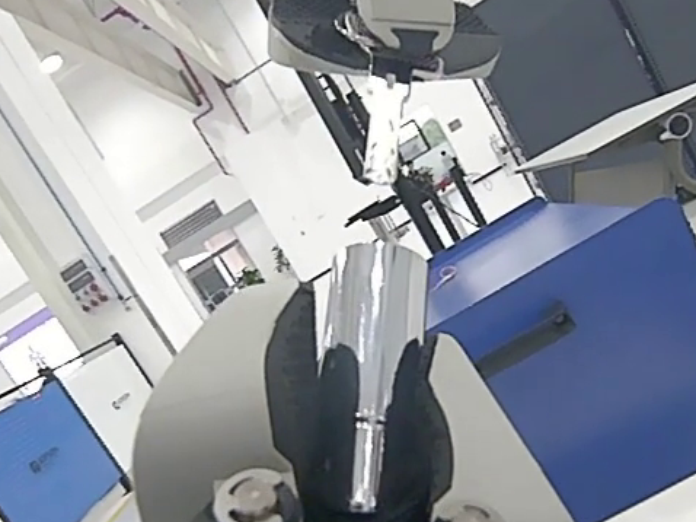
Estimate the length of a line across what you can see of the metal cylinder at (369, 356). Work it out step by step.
Actual size ≈ 4.9 cm
Endpoints: (356, 510), (380, 244)
Size in the image = √((380 − 356)² + (510 − 244)²) = 267 px
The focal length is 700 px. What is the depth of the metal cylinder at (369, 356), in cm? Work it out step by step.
Distance = focal length × actual size ÷ size in the image = 700 × 4.9 ÷ 267 = 12.8 cm
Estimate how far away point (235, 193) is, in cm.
741.6
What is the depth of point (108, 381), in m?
6.088
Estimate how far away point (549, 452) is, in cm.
67.9
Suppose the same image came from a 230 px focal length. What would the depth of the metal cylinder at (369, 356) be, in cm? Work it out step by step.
Distance = focal length × actual size ÷ size in the image = 230 × 4.9 ÷ 267 = 4.2 cm
